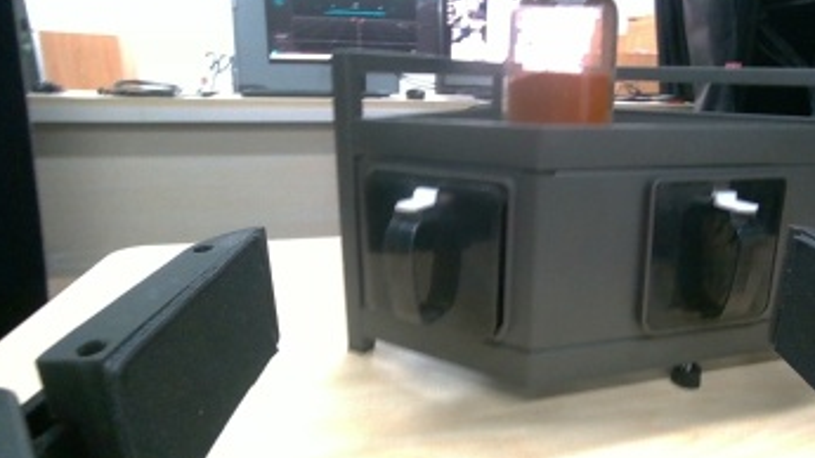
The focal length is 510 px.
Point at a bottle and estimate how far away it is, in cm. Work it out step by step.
Position in the image: (563, 48)
Opposite edges: (511, 31), (614, 37)
Span in the image = √((614 − 511)² + (37 − 31)²) = 103 px
Physical span ≈ 5.4 cm
Depth = focal length × physical span ÷ span in the image = 510 × 5.4 ÷ 103 = 26.7 cm
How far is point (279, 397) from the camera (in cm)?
21.7
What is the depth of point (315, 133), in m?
1.559
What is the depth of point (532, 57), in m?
0.267
